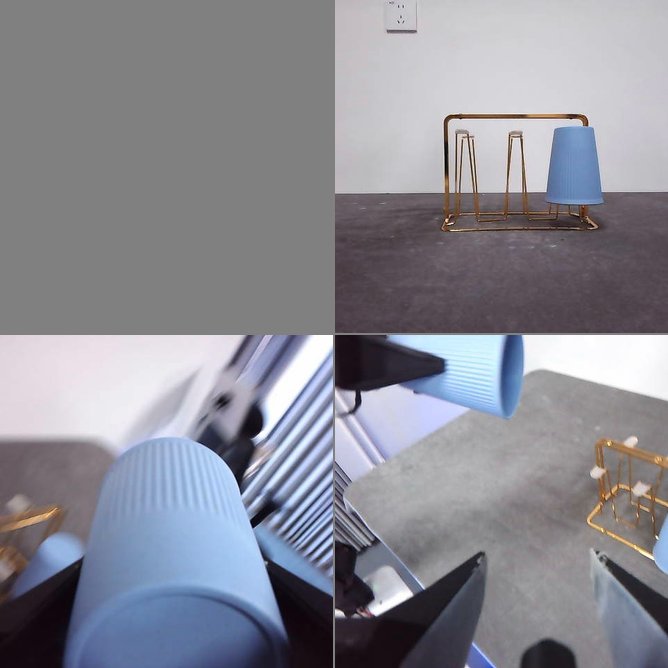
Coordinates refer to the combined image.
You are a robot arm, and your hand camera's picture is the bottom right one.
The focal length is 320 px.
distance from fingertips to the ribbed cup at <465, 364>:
20 centimeters
